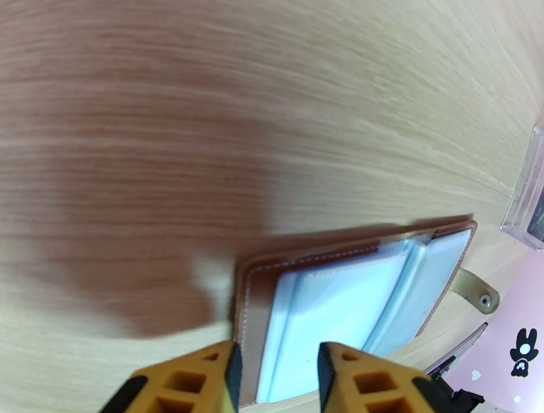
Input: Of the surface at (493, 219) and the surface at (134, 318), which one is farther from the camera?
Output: surface at (493, 219)
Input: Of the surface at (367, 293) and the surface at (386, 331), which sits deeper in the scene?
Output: surface at (386, 331)
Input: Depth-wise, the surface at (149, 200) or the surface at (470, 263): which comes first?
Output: surface at (149, 200)
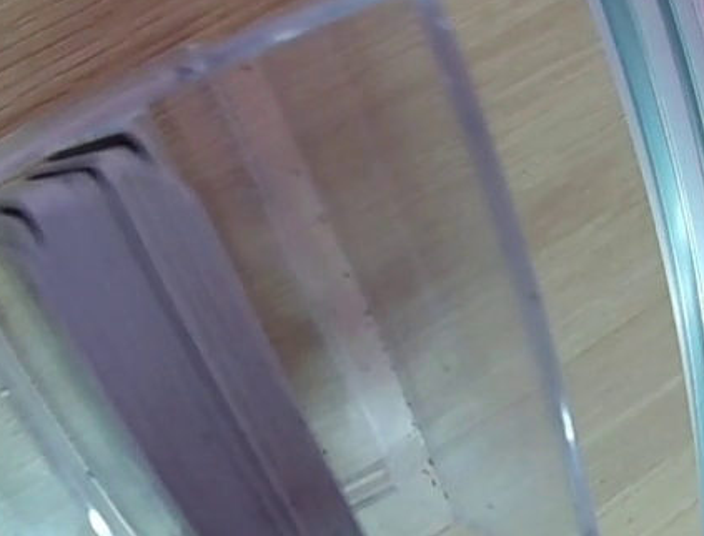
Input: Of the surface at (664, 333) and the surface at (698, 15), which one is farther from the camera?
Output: surface at (698, 15)
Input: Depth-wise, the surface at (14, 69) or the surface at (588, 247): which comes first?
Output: surface at (14, 69)
